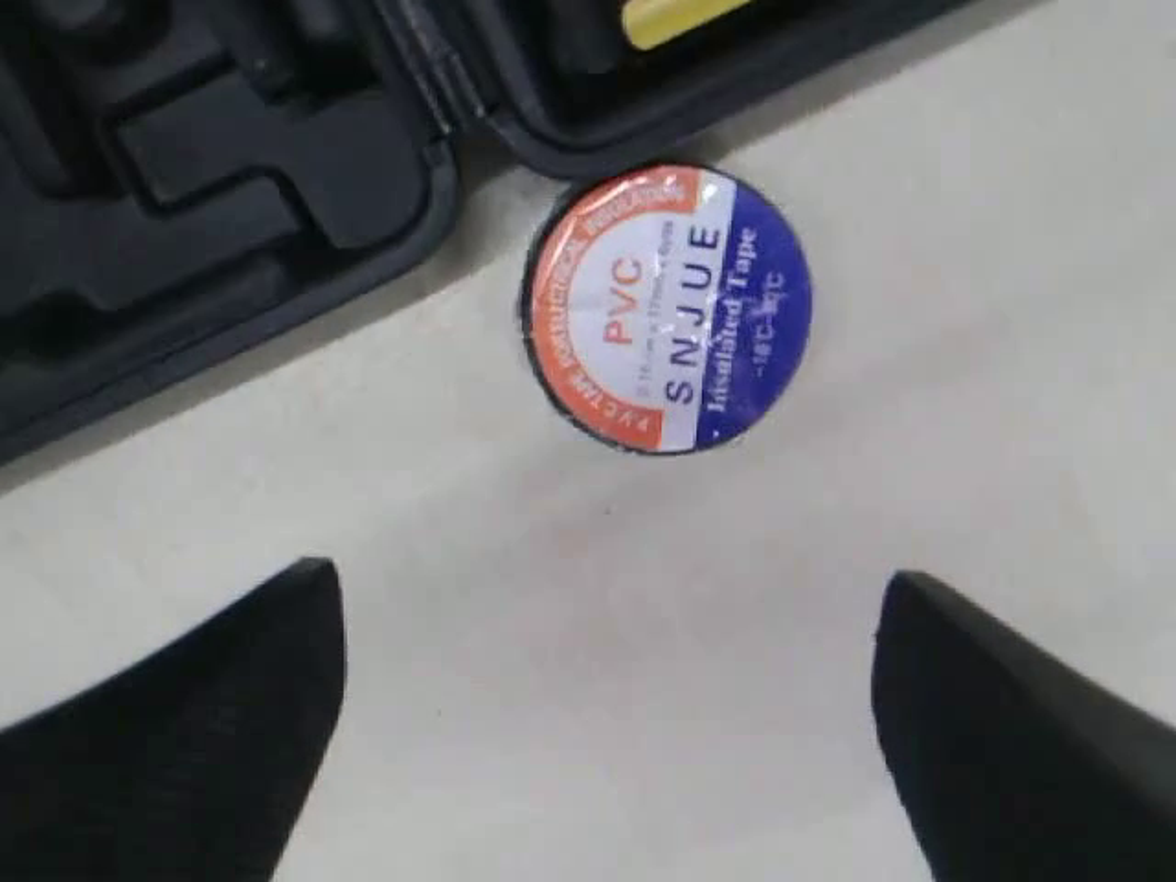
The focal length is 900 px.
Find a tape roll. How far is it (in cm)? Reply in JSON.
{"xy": [666, 302], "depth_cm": 16.2}
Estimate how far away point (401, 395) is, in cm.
18.1
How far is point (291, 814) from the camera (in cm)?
9.3
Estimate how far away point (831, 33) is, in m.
0.14
